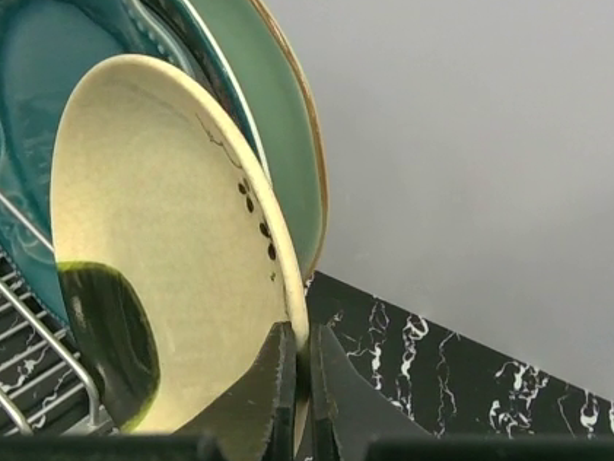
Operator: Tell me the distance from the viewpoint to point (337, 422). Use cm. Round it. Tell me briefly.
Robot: The z-distance from the camera to point (337, 422) is 8 centimetres.
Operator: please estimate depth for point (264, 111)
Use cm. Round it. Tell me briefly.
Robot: Point (264, 111) appears at a camera distance of 21 centimetres.
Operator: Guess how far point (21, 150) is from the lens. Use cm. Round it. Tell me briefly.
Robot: From the viewpoint of this photo, point (21, 150) is 29 centimetres away.
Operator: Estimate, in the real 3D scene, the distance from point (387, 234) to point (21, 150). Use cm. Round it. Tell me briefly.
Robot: Point (21, 150) lies at a distance from point (387, 234) of about 38 centimetres.
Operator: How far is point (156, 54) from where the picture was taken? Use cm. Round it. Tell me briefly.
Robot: Point (156, 54) has a depth from the camera of 18 centimetres.
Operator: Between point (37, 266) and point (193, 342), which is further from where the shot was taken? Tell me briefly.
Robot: Measured from the camera, the farther of point (193, 342) and point (37, 266) is point (37, 266).
